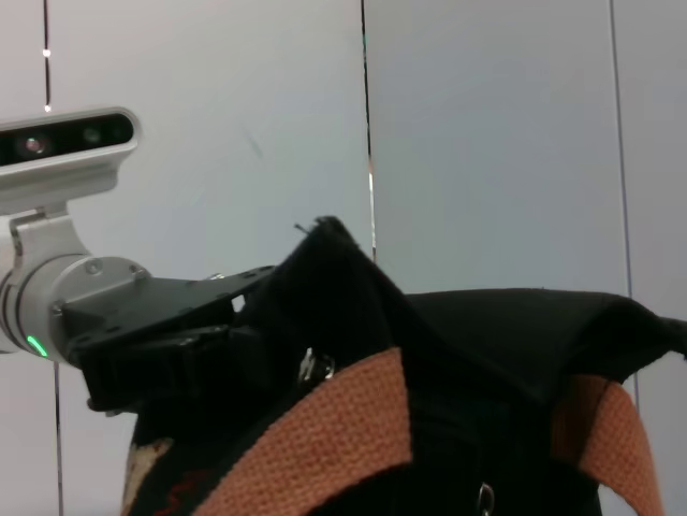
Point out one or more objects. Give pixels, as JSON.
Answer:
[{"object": "peak", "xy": [327, 242]}]

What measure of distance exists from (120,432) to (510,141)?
0.53m

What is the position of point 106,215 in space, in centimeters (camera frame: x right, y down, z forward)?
(-27.4, -4.9, 73.5)

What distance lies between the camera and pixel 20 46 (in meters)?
0.70

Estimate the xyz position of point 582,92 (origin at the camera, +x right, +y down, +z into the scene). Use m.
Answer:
(0.209, -0.150, 0.592)

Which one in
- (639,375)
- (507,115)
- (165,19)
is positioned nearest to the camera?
(639,375)

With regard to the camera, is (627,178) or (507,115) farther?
(507,115)

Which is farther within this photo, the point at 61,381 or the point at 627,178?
the point at 61,381

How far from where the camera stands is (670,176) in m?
0.52

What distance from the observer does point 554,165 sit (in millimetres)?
620

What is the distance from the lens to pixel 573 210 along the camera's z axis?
1.968ft

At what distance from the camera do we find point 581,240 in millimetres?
593

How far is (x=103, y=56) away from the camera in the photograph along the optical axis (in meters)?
0.74

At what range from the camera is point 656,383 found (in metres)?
0.53

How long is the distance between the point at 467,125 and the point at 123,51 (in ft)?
1.31

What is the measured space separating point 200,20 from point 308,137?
0.624ft

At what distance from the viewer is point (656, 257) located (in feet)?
1.74

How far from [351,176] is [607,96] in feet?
1.26
